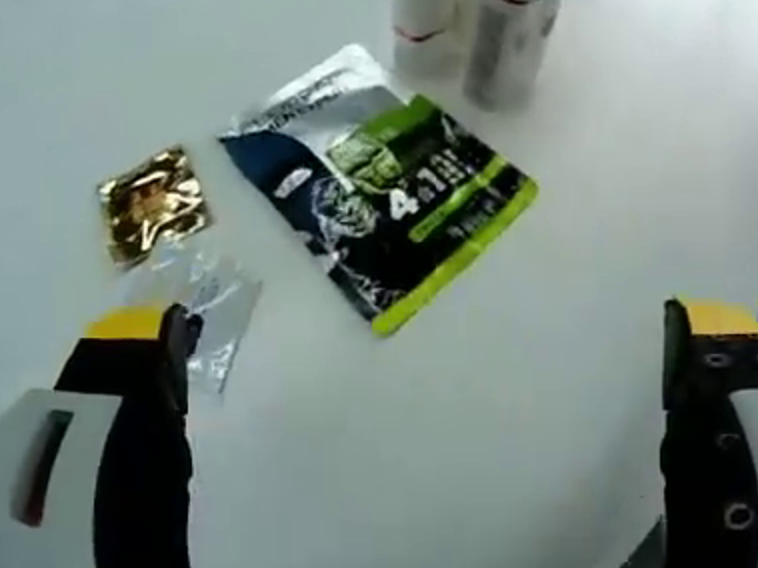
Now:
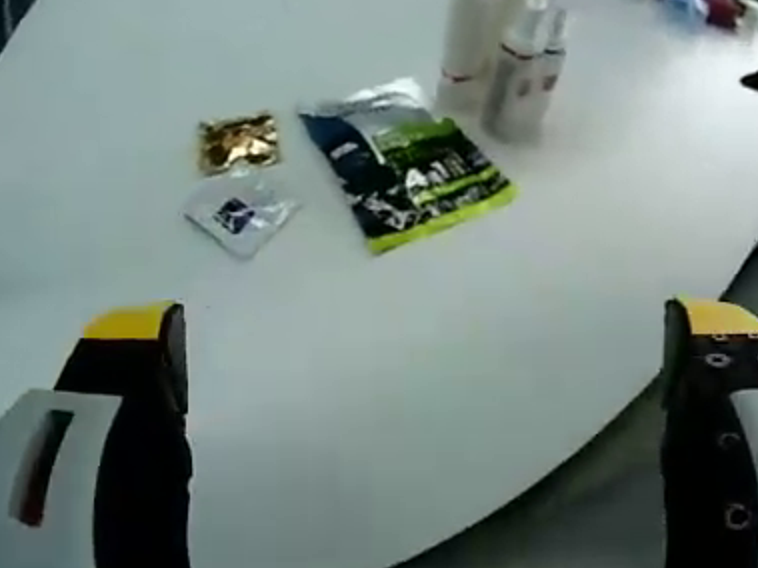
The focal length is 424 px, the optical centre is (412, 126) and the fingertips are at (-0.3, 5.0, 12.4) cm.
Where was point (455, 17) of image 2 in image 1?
out of view
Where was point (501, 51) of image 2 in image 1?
out of view
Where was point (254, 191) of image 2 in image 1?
[191, 284]
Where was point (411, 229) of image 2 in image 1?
[417, 285]
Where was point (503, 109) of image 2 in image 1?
[495, 72]
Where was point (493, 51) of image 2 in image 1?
out of view
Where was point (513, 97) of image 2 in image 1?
[509, 55]
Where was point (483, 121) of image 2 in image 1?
[465, 89]
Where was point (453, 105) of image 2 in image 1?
[418, 72]
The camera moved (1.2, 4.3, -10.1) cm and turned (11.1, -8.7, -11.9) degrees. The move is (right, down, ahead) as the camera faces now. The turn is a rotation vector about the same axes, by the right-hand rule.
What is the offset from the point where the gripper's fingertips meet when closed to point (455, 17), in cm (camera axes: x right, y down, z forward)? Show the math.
In image 1: out of view, so can't triangulate
Depth ≈ 33.3 cm
Right of the camera ≈ 3.4 cm
Down from the camera ≈ -8.8 cm
Offset = (right, down, depth) - fingertips = (3.4, -8.8, 33.3) - (-0.3, 5.0, 12.4) = (3.7, -13.8, 20.9) cm
Between the fingers? no
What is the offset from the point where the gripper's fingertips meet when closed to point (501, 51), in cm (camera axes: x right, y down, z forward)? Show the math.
In image 1: out of view, so can't triangulate
Depth ≈ 31.8 cm
Right of the camera ≈ 6.8 cm
Down from the camera ≈ -5.8 cm
Offset = (right, down, depth) - fingertips = (6.8, -5.8, 31.8) - (-0.3, 5.0, 12.4) = (7.1, -10.8, 19.4) cm
Between the fingers? no
